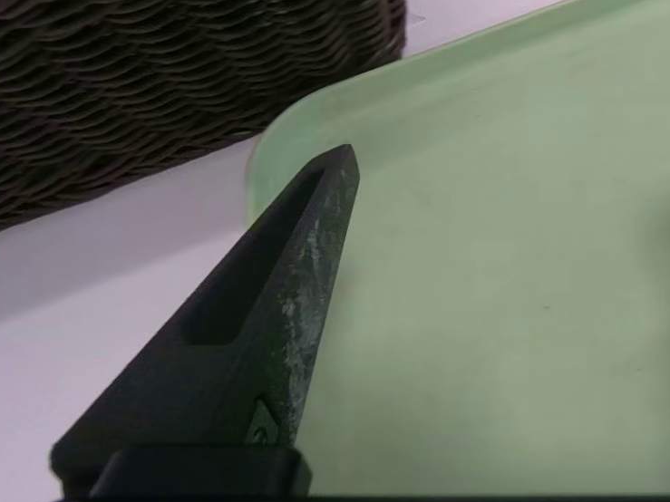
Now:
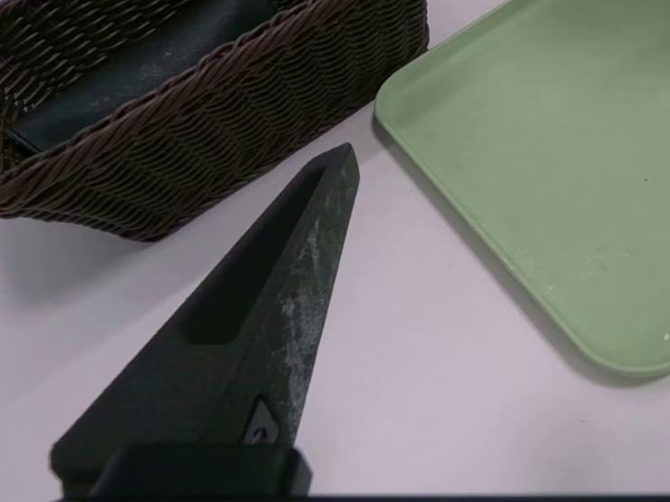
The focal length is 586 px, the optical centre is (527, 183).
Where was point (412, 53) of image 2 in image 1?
[357, 65]
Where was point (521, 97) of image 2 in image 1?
[499, 206]
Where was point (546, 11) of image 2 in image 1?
[612, 40]
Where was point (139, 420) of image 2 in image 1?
on the gripper
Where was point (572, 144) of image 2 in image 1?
[545, 359]
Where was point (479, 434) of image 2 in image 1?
out of view
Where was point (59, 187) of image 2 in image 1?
out of view
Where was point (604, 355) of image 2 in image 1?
out of view
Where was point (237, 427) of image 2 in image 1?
on the gripper
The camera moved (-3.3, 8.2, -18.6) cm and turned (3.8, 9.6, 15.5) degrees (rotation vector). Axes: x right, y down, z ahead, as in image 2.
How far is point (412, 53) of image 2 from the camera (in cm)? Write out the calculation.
Same point in image 1: (357, 65)
Lens distortion: small
Corrected for the turn = (357, 65) rotated by (-3.8, -9.6, -15.5) degrees = (225, 164)
Parallax in x = 225 − 412 = -187 px
Pixels from centre = 225 − 527 = -302 px
Depth = (focal length × move right − pixels from centre × move ahead) / parallax = (586 × (-3.3) − (-302) × (-18.6)) / (-187) = (-1933.8 − 5617.2) / (-187) = -7551 / (-187) = 40.4 cm
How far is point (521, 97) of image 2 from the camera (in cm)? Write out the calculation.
Same point in image 1: (499, 206)
Lens distortion: small
Corrected for the turn = (499, 206) rotated by (-3.8, -9.6, -15.5) degrees = (412, 266)
Parallax in y = 266 − 97 = 169 px
Pixels from centre = 266 − 183 = 83 px
Depth = (focal length × move down − pixels from centre × move ahead) / parallax = (586 × 8.2 − 83 × (-18.6)) / 169 = (4805.2 − (-1543.8)) / 169 = 6349 / 169 = 37.6 cm
